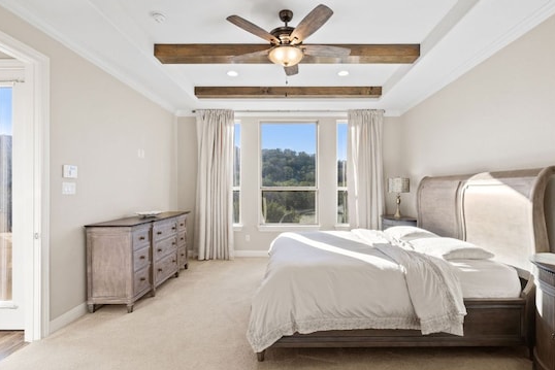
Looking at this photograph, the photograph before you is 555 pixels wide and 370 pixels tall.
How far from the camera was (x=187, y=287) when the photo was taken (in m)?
3.90

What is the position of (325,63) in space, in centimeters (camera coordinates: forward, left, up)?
(355, -61, 150)

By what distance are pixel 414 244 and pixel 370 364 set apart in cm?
125

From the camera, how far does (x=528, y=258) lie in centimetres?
206

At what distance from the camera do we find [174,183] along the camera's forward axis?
555 cm

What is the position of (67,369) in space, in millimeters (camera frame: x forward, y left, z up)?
(2154, 1550, -1375)

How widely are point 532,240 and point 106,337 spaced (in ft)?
12.2

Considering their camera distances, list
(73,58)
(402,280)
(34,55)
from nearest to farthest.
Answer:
(402,280)
(34,55)
(73,58)

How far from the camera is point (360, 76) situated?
428 centimetres

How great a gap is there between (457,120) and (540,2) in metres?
1.46

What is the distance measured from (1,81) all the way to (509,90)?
15.6 ft

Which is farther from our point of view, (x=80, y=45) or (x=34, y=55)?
(x=80, y=45)

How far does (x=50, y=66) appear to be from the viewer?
279cm

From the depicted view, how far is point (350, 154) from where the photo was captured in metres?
5.31

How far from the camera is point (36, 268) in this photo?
2.62 metres

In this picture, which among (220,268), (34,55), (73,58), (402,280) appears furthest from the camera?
(220,268)

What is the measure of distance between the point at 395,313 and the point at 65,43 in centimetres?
388

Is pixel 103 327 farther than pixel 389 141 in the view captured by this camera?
No

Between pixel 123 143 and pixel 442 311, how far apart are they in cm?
407

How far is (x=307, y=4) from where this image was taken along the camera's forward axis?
2649 millimetres

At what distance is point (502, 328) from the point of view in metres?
2.07

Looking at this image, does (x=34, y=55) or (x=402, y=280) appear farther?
(x=34, y=55)

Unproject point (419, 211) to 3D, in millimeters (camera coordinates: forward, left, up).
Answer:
(4023, -2080, -395)
